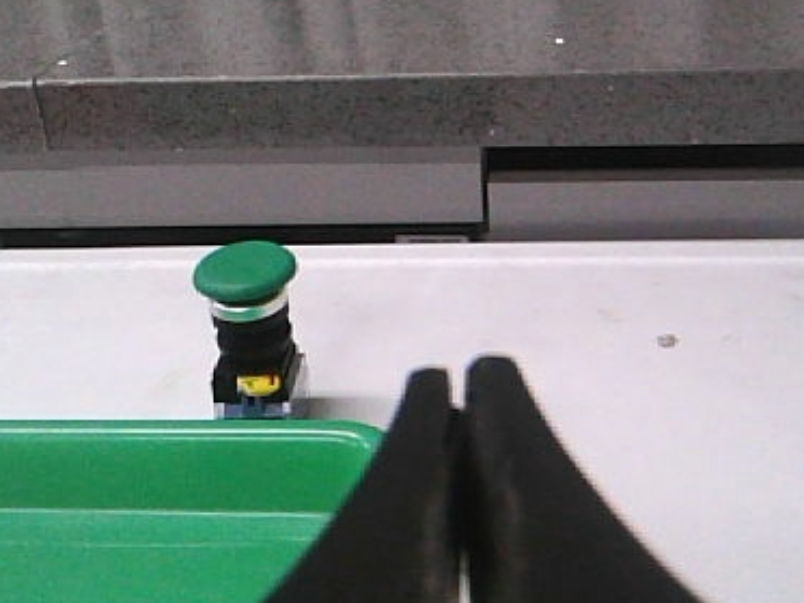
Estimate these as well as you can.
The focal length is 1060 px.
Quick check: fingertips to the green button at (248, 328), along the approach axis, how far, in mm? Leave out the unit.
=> 248
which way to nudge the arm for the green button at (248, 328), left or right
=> left
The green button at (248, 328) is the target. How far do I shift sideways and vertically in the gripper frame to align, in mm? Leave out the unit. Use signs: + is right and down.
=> (-80, 128)
